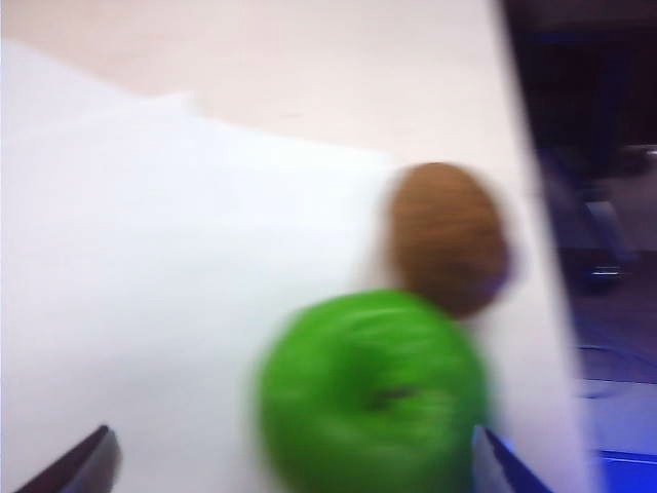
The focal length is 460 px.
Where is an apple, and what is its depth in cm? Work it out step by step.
Position in the image: (373, 384)
Endpoints: (257, 391), (485, 391)
Size in pixels = 485 − 257 = 228 px
Physical size ≈ 6.6 cm
Distance = focal length × physical size / size in pixels = 460 × 6.6 / 228 = 13.3 cm
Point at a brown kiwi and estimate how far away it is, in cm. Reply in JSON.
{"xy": [448, 245], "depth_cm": 16.7}
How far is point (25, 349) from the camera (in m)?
0.213
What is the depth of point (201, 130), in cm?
27.8
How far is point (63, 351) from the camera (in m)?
0.211
